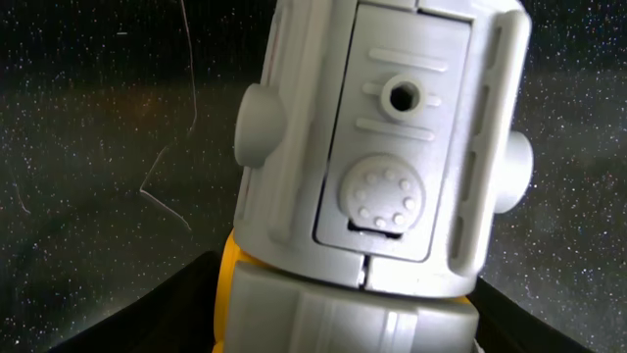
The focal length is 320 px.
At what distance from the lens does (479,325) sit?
65mm

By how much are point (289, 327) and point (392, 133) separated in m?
0.04

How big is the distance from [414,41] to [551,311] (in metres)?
0.12

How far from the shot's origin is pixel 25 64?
0.386 ft

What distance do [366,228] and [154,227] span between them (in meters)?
0.09

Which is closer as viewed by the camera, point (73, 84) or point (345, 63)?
point (345, 63)

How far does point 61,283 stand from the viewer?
0.11 meters

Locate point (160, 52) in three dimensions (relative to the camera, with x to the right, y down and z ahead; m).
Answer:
(-0.055, -0.047, 0.119)

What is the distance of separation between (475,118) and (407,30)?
0.073ft

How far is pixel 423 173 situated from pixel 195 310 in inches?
2.17

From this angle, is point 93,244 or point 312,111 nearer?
point 312,111

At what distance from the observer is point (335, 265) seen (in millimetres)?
64

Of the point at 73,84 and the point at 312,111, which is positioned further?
the point at 73,84

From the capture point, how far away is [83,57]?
118mm

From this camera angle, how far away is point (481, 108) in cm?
6.4

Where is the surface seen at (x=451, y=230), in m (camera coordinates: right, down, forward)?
(0.029, 0.011, 0.064)

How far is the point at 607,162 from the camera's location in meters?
0.12

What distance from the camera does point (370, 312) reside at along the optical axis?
0.201ft

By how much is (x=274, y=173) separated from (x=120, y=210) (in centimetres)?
8.1

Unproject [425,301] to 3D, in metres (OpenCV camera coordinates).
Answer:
(0.025, 0.026, 0.065)

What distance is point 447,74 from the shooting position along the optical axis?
0.06m
